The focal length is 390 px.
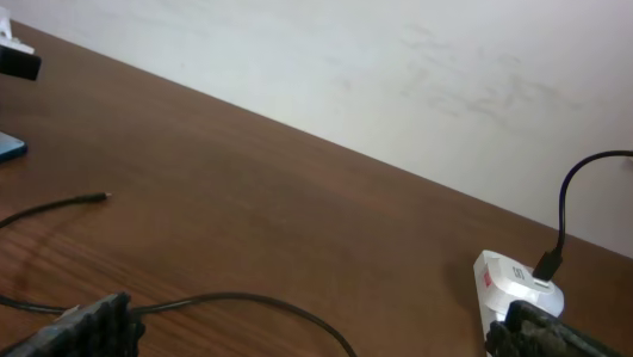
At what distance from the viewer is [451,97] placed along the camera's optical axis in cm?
56.2

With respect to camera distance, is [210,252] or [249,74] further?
[249,74]

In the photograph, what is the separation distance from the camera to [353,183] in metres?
0.54

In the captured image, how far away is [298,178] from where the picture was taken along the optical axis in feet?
1.66

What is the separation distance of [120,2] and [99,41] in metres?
0.08

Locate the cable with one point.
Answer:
[239, 296]

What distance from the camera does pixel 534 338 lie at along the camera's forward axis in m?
0.08

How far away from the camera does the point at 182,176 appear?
43.3 centimetres

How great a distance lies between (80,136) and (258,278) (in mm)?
277

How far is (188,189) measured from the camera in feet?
1.37

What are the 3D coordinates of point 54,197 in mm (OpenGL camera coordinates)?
(-234, -17, -345)

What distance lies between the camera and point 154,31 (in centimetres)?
62.7

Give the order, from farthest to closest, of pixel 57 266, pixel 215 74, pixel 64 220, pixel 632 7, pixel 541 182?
pixel 215 74
pixel 541 182
pixel 632 7
pixel 64 220
pixel 57 266

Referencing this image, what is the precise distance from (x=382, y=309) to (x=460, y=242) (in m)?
0.19

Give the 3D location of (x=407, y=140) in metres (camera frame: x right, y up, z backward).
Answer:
(0.142, 0.060, -0.606)

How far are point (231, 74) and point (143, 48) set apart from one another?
16.0 centimetres

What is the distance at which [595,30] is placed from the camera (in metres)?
0.48

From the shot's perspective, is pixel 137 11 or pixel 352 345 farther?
pixel 137 11

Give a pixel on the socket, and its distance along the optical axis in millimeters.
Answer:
(513,289), 340 millimeters
